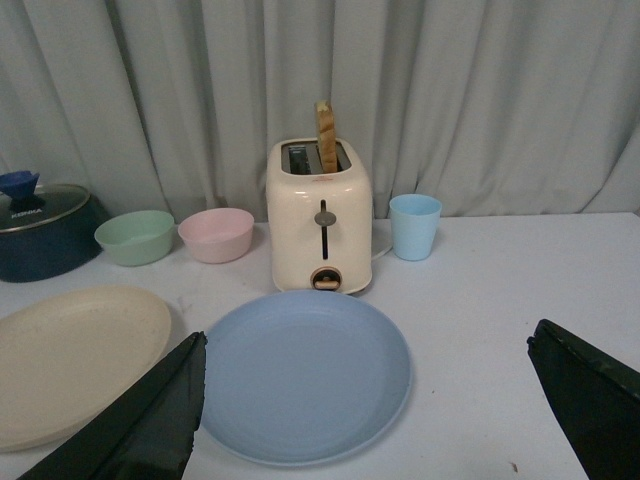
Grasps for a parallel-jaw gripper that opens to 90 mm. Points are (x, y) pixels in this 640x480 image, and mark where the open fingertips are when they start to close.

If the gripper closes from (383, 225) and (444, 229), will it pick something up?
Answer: Yes

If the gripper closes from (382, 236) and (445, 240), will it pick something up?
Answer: No

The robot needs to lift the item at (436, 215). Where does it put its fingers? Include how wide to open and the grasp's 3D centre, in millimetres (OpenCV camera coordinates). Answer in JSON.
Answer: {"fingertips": [[388, 228], [442, 229]], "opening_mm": 79, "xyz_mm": [140, -24, 587]}

